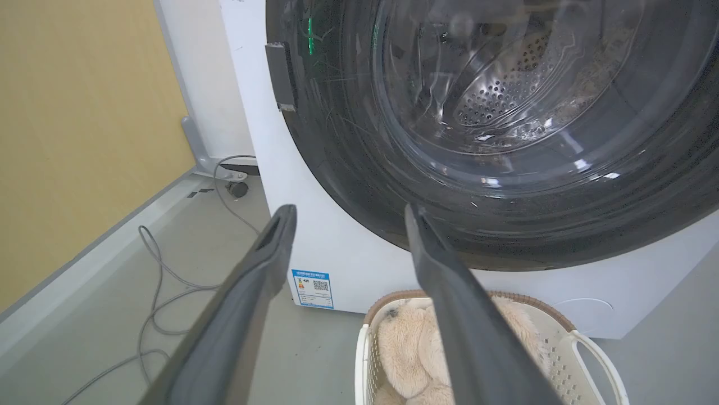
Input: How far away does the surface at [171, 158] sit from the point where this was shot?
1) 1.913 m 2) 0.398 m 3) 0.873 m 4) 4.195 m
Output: 3
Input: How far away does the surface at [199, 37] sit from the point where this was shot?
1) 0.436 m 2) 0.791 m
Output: 2
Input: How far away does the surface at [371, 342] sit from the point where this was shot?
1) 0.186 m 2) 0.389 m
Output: 2
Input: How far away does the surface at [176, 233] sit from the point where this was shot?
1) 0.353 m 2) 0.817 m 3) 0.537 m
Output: 2
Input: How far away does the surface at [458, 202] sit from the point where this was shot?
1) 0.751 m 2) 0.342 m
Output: 2
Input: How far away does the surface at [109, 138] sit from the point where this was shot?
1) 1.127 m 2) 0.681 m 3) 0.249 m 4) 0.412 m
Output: 2
